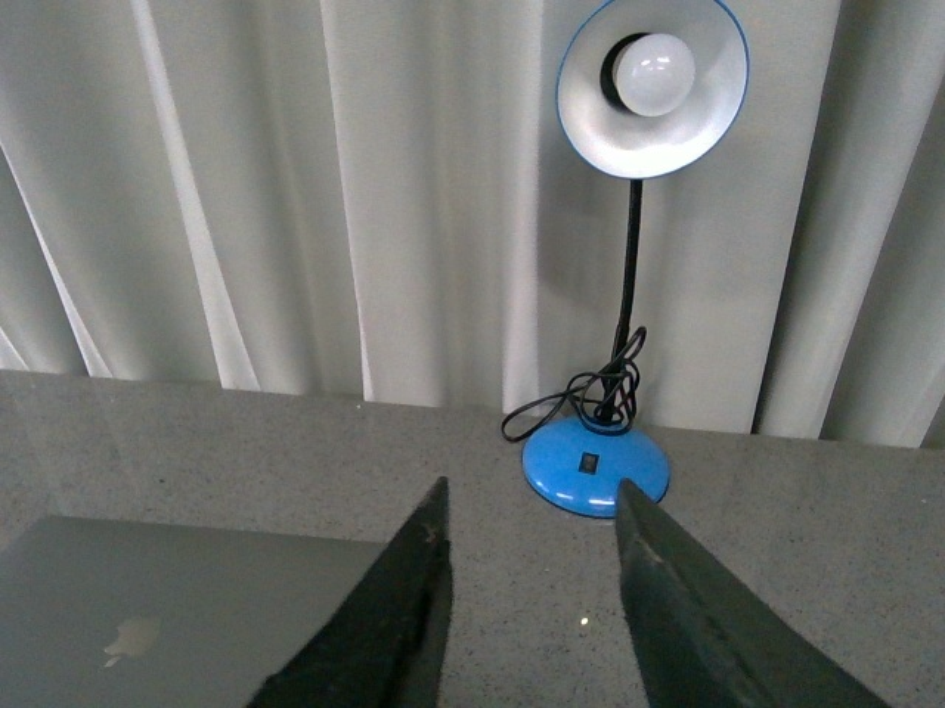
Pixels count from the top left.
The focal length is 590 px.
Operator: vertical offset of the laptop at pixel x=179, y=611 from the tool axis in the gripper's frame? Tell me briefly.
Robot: A correction of 11.7 in down.
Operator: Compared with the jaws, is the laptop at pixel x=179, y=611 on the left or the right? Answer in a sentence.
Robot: That's left.
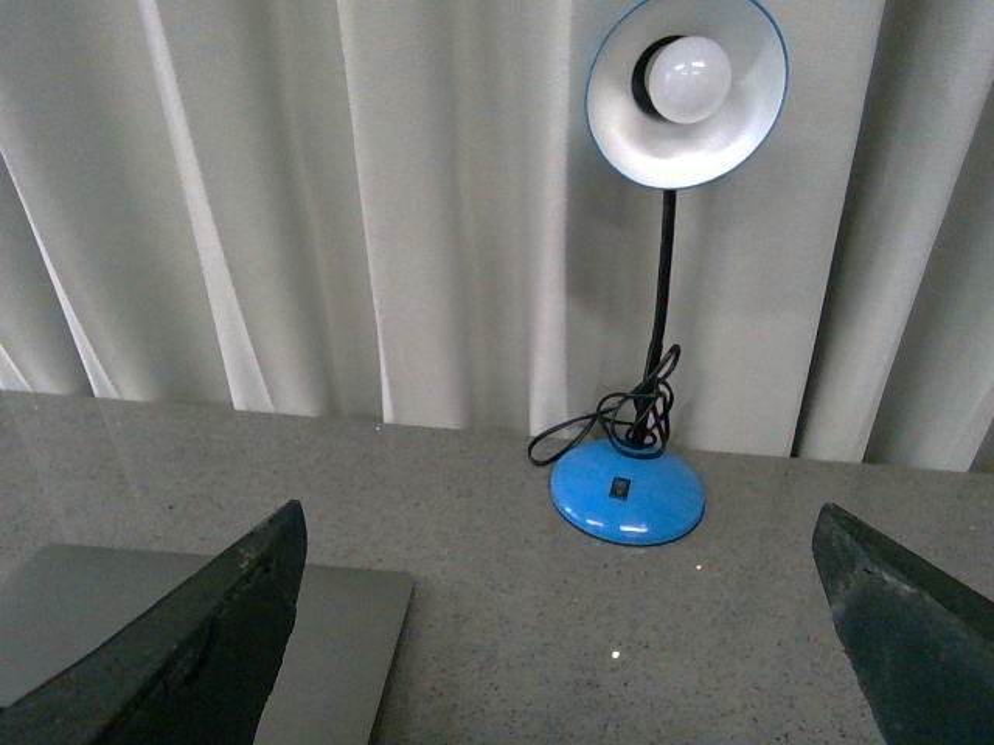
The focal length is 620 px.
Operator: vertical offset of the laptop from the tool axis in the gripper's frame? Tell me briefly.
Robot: A correction of 11.8 in down.
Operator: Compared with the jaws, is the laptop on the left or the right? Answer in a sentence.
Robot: That's left.
